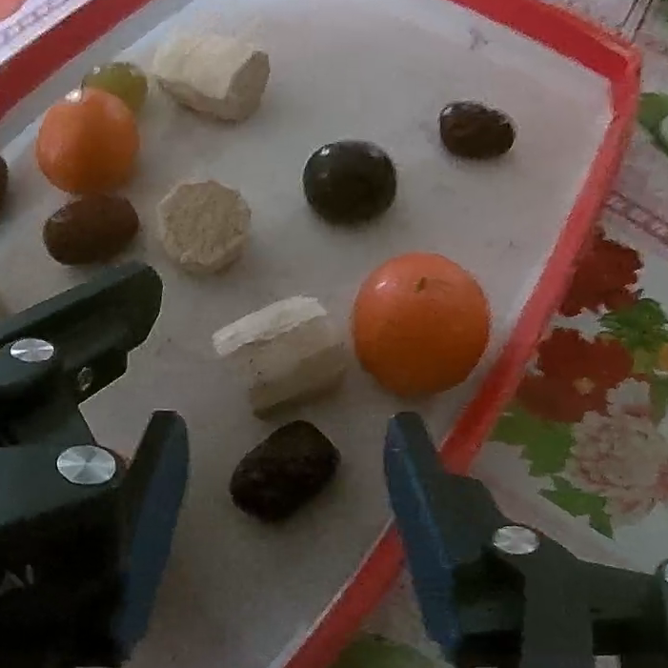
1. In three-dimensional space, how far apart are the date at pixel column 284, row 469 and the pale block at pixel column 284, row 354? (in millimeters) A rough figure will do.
27
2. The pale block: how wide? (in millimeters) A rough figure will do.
25
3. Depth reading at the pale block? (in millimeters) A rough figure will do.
136
